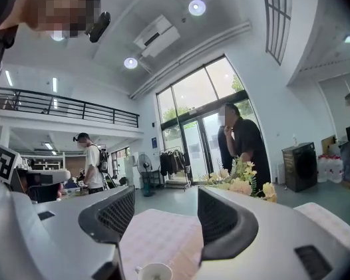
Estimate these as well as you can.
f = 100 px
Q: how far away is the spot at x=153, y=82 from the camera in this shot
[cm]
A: 392.2 centimetres.
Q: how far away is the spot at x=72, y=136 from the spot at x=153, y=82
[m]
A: roughly 3.882 metres
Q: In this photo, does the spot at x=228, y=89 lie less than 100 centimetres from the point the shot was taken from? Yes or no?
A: No
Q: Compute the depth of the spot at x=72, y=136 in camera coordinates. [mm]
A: 2534 millimetres, roughly.
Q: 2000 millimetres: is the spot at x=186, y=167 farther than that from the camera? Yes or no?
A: Yes
